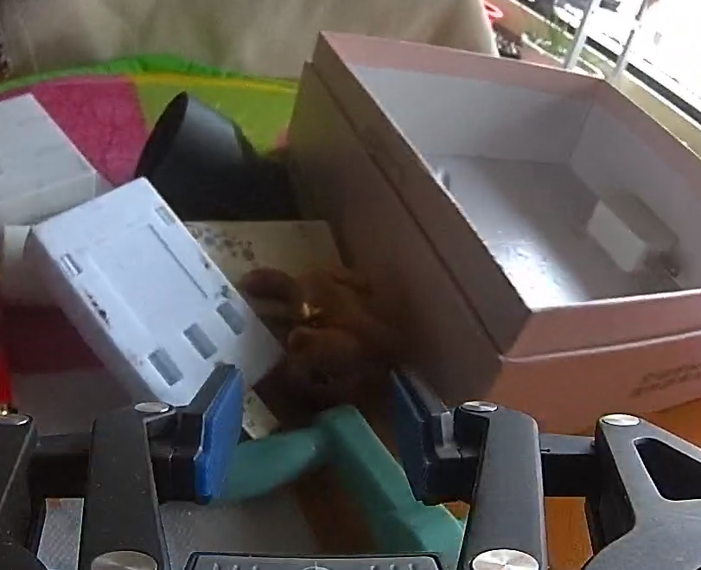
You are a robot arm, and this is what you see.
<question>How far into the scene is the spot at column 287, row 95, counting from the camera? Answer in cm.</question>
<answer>38.6 centimeters</answer>
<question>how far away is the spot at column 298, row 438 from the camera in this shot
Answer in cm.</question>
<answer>18.3 centimeters</answer>
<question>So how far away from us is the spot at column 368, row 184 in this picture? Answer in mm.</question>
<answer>247 millimeters</answer>
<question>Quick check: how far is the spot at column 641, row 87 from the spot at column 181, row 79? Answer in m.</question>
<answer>2.194 meters</answer>
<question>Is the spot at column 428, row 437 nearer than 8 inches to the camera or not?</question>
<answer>yep</answer>
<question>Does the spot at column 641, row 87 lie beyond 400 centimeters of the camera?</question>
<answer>nope</answer>
